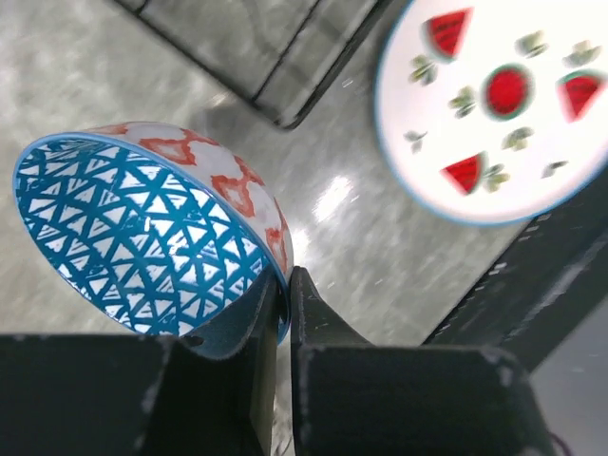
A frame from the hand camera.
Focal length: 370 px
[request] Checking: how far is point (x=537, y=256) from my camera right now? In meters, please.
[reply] approximately 0.346 meters
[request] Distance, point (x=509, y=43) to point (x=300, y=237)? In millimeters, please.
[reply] approximately 220 millimeters
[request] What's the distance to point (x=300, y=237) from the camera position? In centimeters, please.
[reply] approximately 32.6 centimeters
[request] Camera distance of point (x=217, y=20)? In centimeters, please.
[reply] approximately 26.6 centimeters
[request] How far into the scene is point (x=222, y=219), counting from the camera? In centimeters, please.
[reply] approximately 18.7 centimeters
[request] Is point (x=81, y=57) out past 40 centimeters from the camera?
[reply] no
